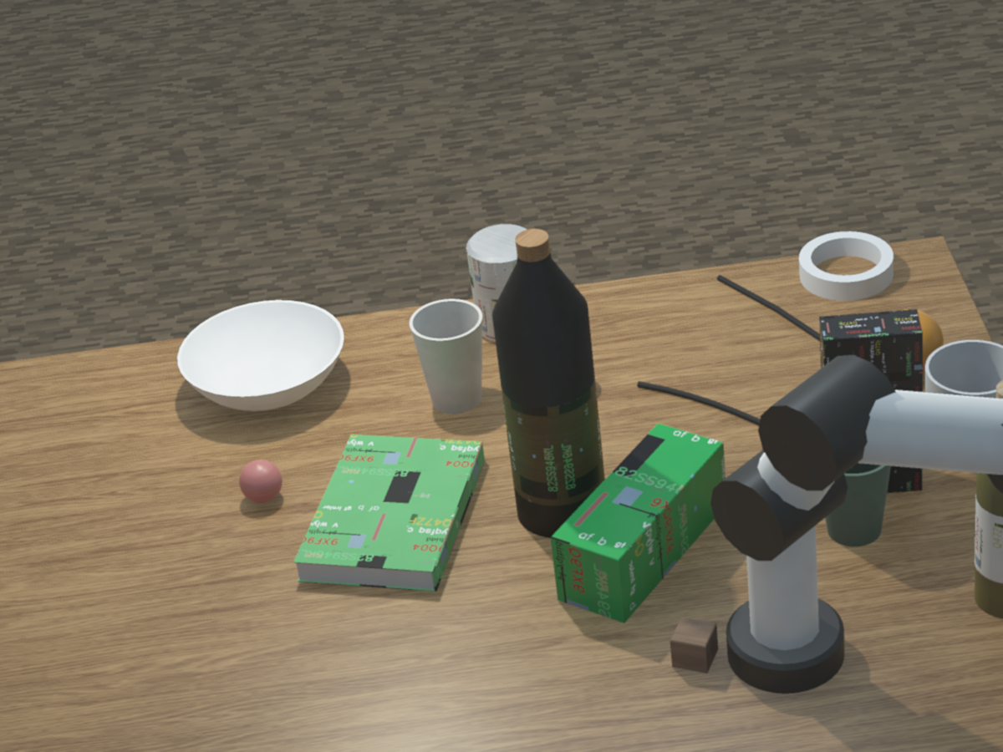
Could you tell me the width of the cup near (x=450, y=353)? [cm]
Answer: about 6 cm
Could a parallel gripper set to 3 cm close around the block near (x=694, y=645)? (Y/N)
Answer: N
I'm wondering how far the block near (x=694, y=645) is from the bottle near (x=547, y=388). [cm]
Answer: about 27 cm
Longest side of the cup near (x=450, y=353) — how long? [cm]
Answer: about 12 cm
Can you estimate how wide the ball actually is? [cm]
Answer: about 4 cm
